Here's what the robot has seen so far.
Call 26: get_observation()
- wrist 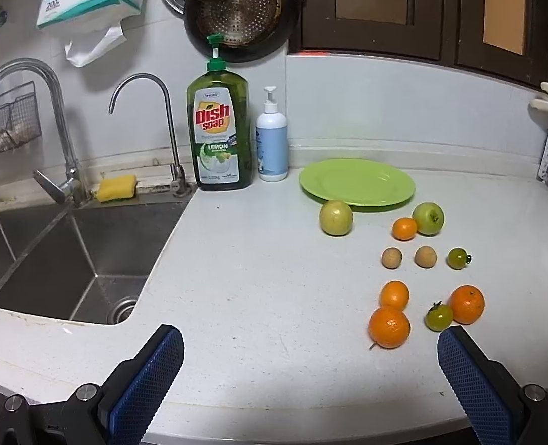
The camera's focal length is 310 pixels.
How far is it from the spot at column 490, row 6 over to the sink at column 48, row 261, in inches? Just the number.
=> 48.3
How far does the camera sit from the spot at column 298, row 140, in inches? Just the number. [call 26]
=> 26.4
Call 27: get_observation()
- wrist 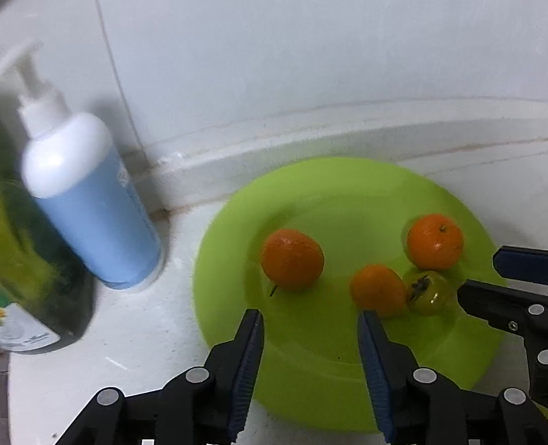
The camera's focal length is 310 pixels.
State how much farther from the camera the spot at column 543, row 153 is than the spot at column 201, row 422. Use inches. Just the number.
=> 9.6
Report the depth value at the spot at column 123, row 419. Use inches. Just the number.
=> 2.5
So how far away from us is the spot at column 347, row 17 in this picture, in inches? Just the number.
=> 7.7
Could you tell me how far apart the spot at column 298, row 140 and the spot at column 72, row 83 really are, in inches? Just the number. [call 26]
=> 23.3
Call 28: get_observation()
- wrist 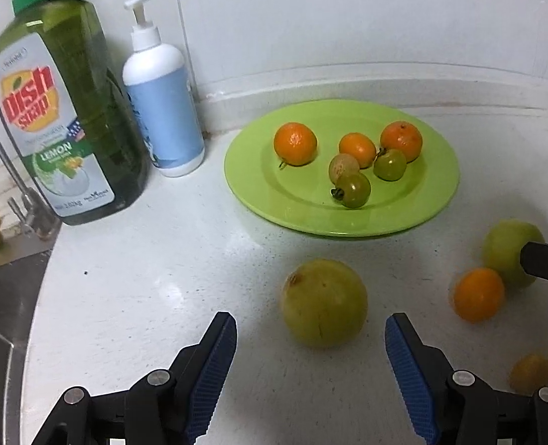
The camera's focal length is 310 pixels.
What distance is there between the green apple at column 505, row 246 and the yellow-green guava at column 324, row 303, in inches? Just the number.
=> 5.0
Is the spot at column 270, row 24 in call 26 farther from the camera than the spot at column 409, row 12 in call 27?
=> yes
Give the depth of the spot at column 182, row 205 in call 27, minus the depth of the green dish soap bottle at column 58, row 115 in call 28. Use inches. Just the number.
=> 2.9
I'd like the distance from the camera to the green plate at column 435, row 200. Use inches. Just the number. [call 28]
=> 8.8
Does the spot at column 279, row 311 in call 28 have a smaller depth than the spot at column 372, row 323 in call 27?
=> no
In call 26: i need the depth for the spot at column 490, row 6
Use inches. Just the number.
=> 19.7
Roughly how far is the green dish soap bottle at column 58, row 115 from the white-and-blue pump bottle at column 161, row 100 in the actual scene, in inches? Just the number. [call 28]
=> 3.7
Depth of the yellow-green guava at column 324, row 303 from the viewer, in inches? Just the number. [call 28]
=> 5.8
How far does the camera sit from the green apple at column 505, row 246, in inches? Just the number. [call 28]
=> 6.2
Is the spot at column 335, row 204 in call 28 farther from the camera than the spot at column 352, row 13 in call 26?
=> no
